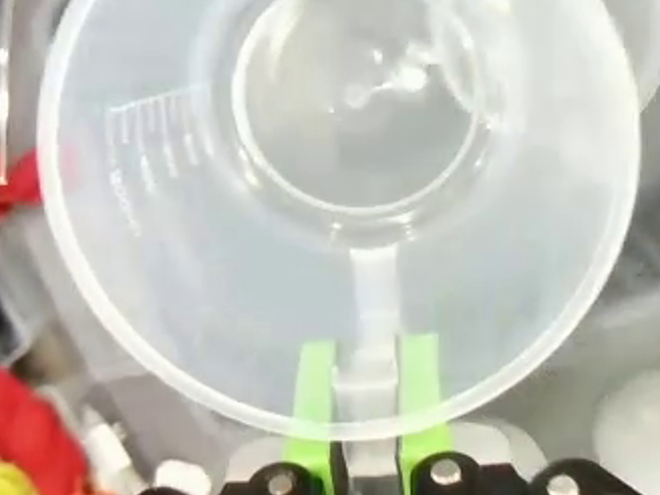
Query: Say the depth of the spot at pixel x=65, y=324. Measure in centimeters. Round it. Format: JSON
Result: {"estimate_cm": 150}
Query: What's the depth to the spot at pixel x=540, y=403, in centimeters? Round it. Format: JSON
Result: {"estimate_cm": 43}
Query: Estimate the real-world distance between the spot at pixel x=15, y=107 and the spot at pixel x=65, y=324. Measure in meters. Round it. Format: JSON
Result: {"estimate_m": 0.48}
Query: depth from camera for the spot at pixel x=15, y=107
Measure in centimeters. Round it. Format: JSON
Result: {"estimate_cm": 142}
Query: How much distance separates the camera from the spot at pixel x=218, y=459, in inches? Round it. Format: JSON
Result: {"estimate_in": 59}
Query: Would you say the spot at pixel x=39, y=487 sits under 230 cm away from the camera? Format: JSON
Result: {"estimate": true}
